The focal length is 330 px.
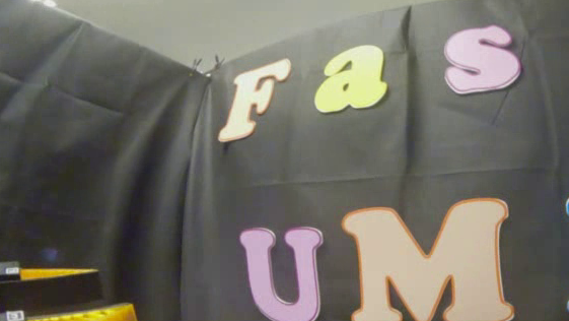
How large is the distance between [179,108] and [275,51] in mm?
435

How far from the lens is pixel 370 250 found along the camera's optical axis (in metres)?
0.666

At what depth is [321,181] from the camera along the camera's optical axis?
79.8cm

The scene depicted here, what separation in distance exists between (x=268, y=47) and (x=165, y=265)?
876 mm

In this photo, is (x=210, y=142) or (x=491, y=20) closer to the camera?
(x=491, y=20)

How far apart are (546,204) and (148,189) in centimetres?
114.0

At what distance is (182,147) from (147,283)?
0.534 m

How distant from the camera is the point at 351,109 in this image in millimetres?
807

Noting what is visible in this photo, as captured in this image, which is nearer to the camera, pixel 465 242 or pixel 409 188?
pixel 465 242

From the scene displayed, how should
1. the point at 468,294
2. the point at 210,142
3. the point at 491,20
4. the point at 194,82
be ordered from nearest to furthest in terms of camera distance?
the point at 468,294 < the point at 491,20 < the point at 210,142 < the point at 194,82

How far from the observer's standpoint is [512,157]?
0.538m

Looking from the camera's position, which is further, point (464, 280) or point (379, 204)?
point (379, 204)

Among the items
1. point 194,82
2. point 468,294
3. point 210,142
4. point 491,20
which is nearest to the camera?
point 468,294

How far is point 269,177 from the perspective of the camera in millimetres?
907

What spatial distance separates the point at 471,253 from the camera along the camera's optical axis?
1.762 ft

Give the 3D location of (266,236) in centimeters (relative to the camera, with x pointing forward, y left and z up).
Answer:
(86.4, 5.6, -22.4)

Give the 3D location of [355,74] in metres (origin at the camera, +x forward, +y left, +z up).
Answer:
(0.834, -0.173, 0.261)

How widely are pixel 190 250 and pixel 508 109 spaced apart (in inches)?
40.49

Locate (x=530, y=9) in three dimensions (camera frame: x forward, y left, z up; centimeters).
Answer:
(58.7, -56.4, 48.6)

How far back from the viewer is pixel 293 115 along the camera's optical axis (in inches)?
36.10

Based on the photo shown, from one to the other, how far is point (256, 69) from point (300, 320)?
88.2 cm

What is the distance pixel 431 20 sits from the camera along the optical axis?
2.432ft

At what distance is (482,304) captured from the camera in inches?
19.50
